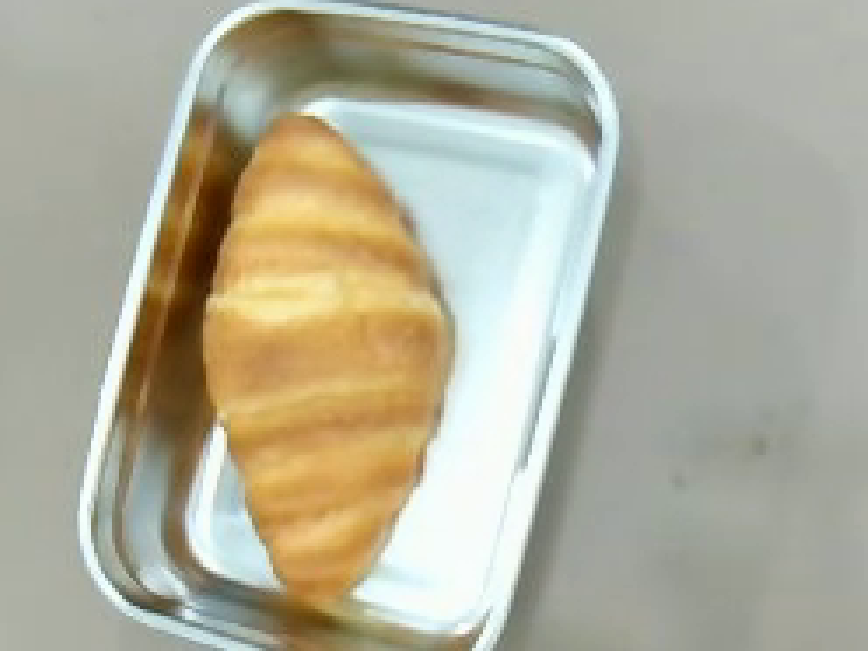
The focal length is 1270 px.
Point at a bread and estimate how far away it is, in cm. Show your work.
Pixel: (323, 323)
Edge pixels: (273, 573), (369, 164)
Span in the image = sqrt((369 - 273)^2 + (573 - 164)^2) = 420 px
Actual span: about 12.5 cm
Distance = focal length * actual span / span in the image = 1270 * 12.5 / 420 = 37.8 cm
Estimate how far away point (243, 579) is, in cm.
40.1
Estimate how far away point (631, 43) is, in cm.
38.2
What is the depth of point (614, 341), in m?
0.380
